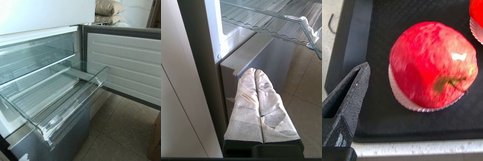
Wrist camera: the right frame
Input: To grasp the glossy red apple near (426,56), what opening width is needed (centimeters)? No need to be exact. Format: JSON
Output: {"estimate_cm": 8}
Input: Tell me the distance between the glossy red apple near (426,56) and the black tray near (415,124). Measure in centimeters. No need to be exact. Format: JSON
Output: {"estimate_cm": 10}
